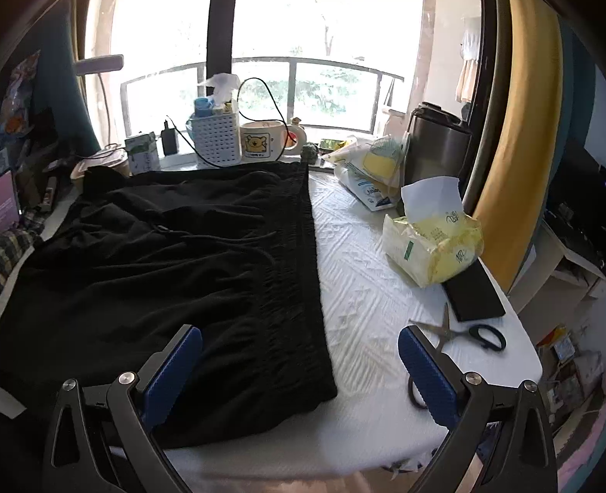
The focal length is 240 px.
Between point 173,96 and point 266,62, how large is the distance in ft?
2.778

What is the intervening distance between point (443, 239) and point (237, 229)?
0.220 metres

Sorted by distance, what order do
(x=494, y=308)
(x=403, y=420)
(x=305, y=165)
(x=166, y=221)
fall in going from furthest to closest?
(x=305, y=165) > (x=166, y=221) > (x=494, y=308) > (x=403, y=420)

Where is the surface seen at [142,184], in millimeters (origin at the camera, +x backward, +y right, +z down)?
(-355, -296, -119)

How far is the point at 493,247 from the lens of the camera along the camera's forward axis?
1.703 feet

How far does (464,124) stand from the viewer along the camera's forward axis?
0.750 ft

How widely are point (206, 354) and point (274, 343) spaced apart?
5.2 centimetres

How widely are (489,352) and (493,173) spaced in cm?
53.7

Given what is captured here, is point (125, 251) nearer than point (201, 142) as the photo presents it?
Yes

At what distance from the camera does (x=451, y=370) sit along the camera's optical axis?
0.067 m

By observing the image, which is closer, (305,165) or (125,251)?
(125,251)

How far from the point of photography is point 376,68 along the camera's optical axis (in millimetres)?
1625

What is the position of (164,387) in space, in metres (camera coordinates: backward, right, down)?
(-0.065, -0.051, 0.051)

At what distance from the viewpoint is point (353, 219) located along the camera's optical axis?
32.1 centimetres

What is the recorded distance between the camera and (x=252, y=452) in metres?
0.107

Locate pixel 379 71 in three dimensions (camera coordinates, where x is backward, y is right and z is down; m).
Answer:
(-1.644, 0.693, -1.599)

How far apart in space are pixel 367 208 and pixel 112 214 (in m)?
0.401

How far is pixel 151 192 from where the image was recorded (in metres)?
0.330

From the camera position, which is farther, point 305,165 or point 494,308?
point 305,165

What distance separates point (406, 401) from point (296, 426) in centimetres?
8.3

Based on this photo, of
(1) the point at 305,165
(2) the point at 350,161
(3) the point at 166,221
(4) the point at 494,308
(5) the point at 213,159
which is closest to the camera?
(4) the point at 494,308

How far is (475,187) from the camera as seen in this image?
52.9 cm

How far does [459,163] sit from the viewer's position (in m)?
0.249
